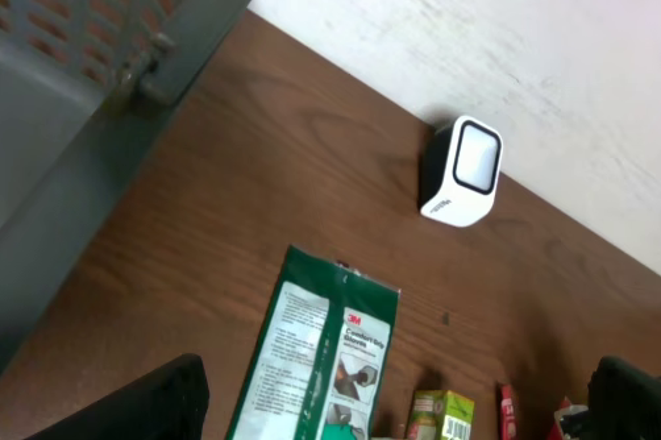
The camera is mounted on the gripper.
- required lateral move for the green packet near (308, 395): left
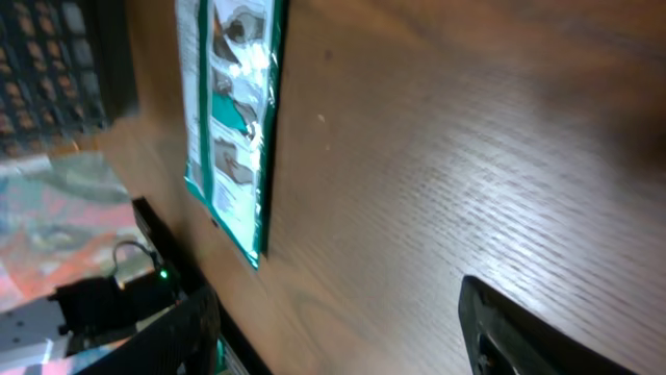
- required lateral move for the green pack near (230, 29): left
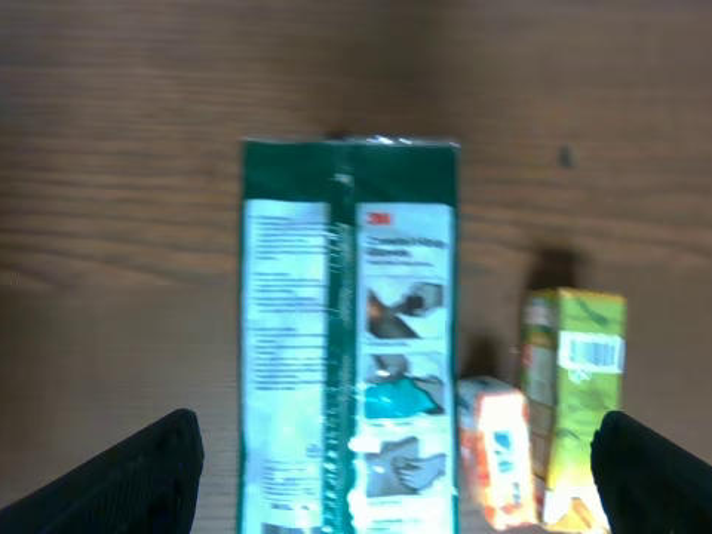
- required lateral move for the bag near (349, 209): left
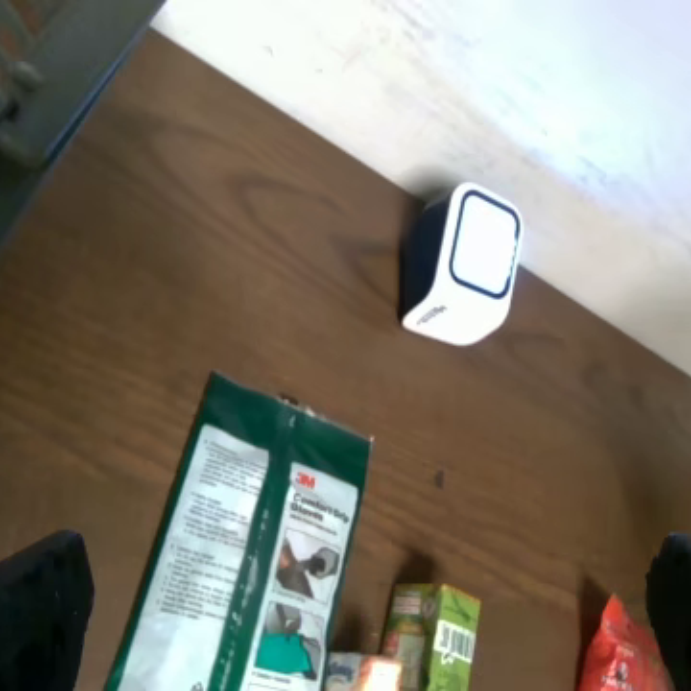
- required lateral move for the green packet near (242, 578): left
